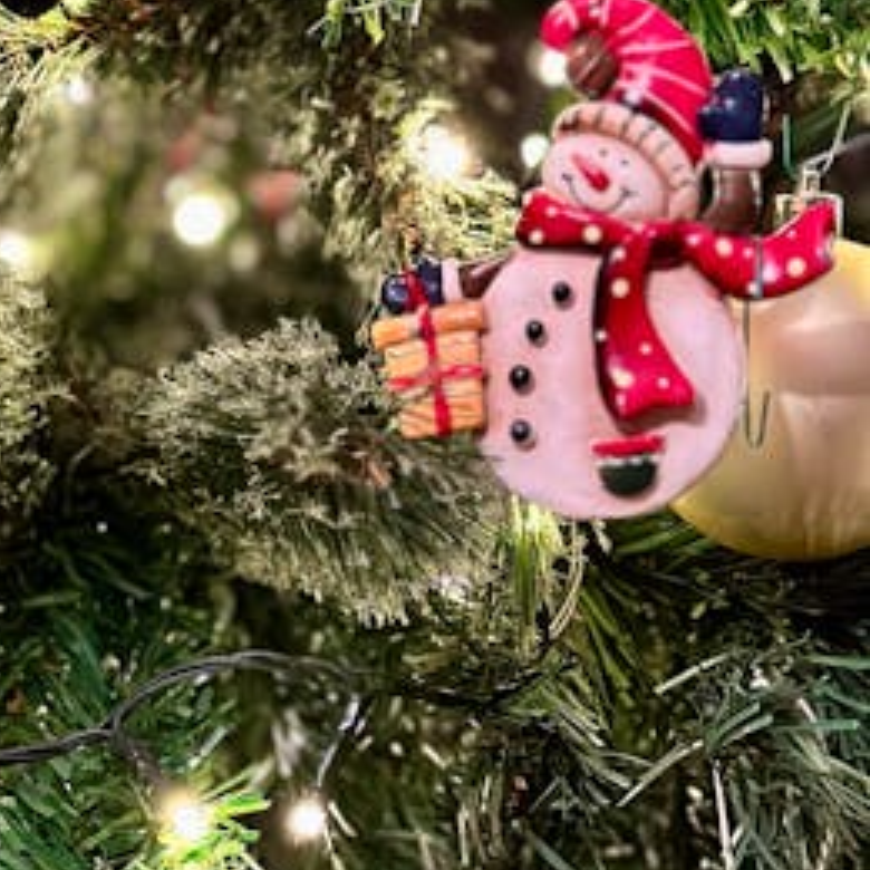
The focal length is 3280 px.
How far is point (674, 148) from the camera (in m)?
0.62
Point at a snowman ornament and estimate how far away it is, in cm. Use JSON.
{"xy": [607, 276], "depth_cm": 62.4}
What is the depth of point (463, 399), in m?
0.63
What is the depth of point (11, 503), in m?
0.76
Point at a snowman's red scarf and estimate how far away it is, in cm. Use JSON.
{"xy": [667, 245], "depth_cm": 62.2}
